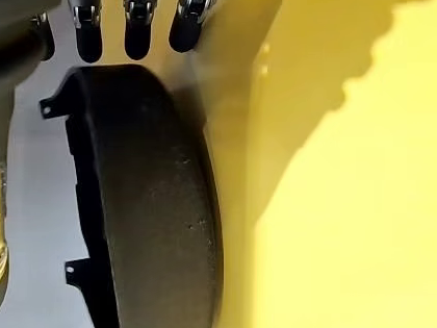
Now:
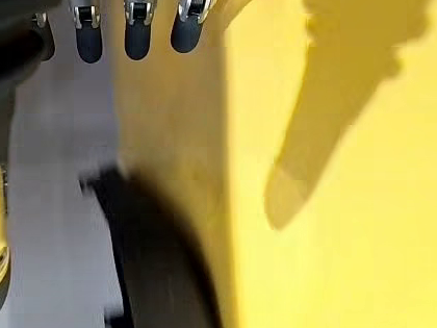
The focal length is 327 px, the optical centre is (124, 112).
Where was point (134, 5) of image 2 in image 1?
on the gripper
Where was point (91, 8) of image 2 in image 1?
on the gripper
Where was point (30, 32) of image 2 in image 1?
on the gripper
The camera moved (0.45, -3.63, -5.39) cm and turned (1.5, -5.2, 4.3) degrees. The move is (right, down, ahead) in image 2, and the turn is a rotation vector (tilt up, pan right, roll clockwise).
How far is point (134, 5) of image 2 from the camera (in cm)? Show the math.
Match in image 1: it moves with the camera, so can't triangulate
Estimated depth ≈ 14.8 cm
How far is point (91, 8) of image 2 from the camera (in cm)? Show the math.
Match in image 1: it moves with the camera, so can't triangulate
Estimated depth ≈ 15.7 cm
